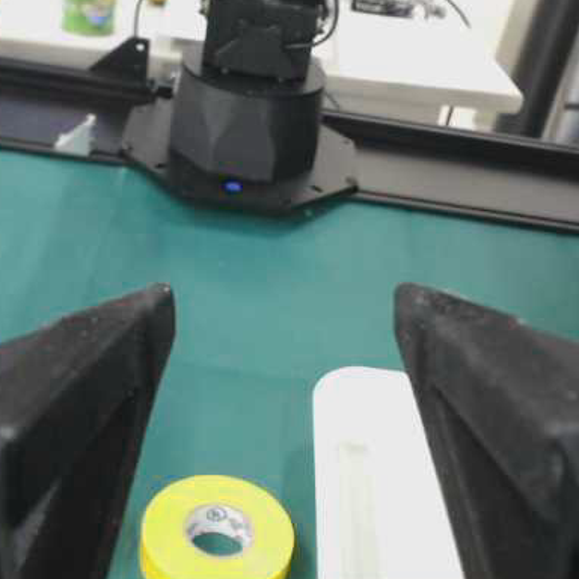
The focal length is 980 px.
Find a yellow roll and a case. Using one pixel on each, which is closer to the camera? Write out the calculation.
Yellow roll: pixel (171, 537), depth ≈ 46.4 cm
Case: pixel (373, 499), depth ≈ 53.2 cm
Depths: 46.4 < 53.2
Answer: yellow roll
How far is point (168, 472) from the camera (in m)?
0.527
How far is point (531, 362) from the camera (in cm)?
10.7
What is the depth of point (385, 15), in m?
1.450
